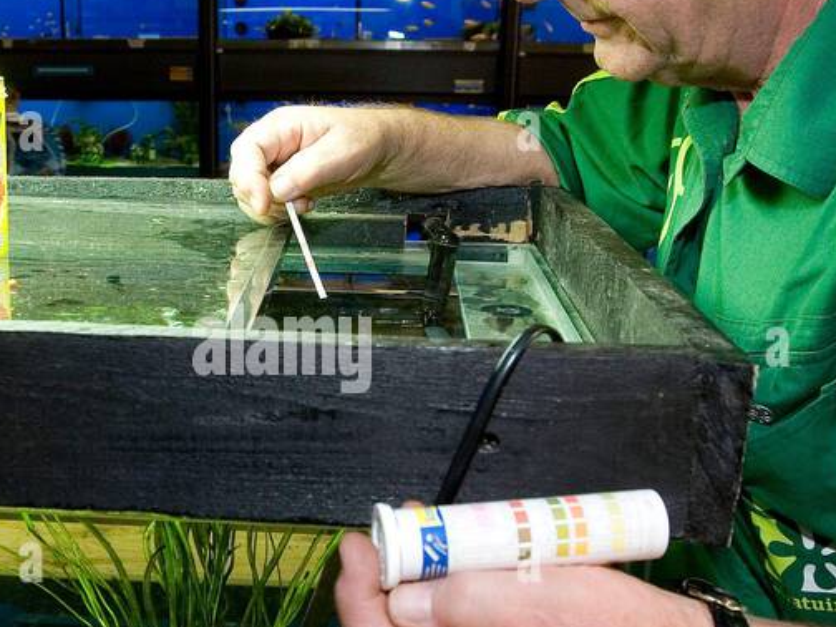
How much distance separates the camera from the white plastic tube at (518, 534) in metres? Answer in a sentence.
The distance between the lens and the white plastic tube at (518, 534) is 0.539 m.
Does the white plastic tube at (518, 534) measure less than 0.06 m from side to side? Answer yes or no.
Yes
